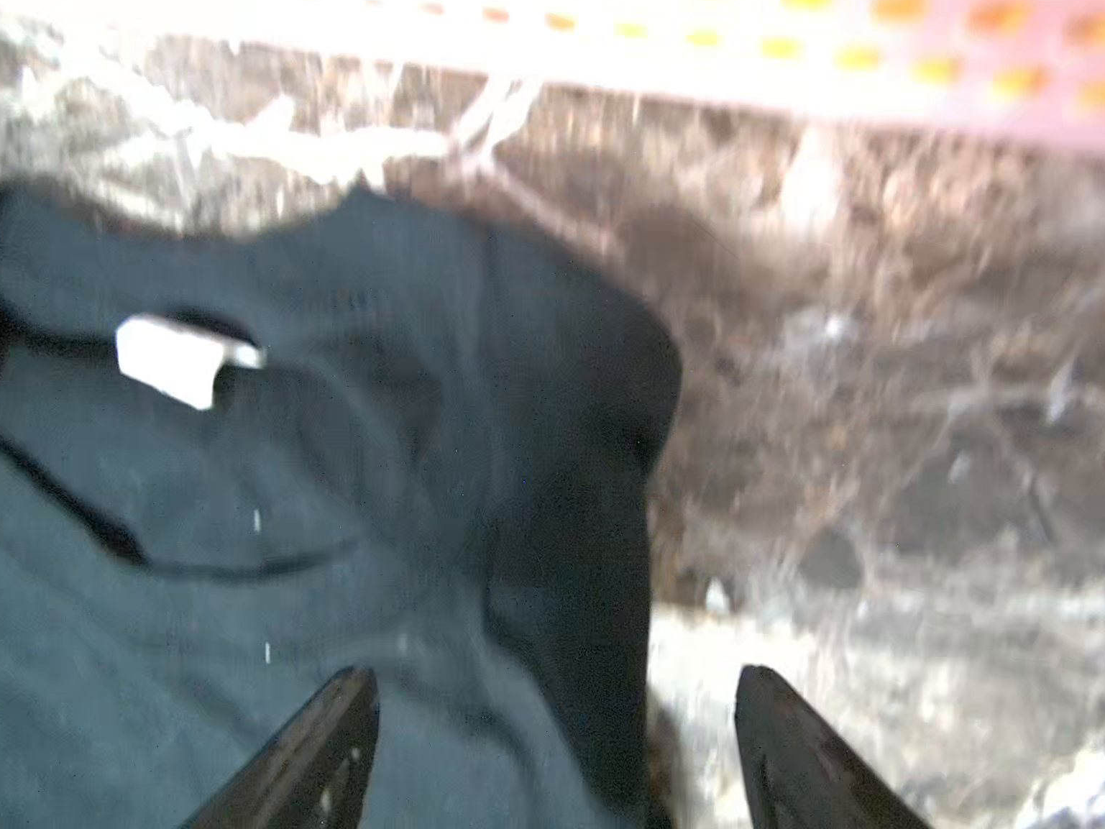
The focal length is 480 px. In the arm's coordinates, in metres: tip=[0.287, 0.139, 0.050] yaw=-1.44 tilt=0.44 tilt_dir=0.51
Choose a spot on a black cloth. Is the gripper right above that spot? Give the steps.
Black cloth: pixel (103, 635)
Spot straight below the gripper: (574, 606)
Offset right in the picture ≈ -0.137 m
Offset up in the picture ≈ -0.014 m
Picture right, in the arm's axes = (cos(yaw), sin(yaw)) = (cos(-1.44), sin(-1.44)) = (0.130, -0.991)
Picture up, in the arm's axes = (-sin(yaw), cos(yaw)) = (0.991, 0.130)
Move = offset right * picture right + offset up * picture up = -0.137 * (0.130, -0.991) + (-0.014) * (0.991, 0.130) = (-0.032, 0.134) m
New position = tip + move = (0.287, 0.139) + (-0.032, 0.134) = (0.255, 0.273) m
Length of the move = sqrt((-0.032)^2 + 0.134^2) = 0.138 m
Lined up (within 0.02 m)? 0.138 >= 0.02, so no
